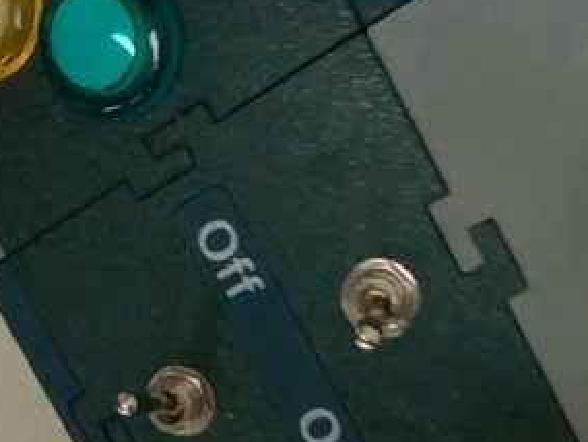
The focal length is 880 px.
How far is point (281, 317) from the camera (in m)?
0.194
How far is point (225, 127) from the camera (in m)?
0.188
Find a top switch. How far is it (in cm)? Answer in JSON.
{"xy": [378, 296], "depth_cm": 18.8}
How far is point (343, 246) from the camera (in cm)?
18.8
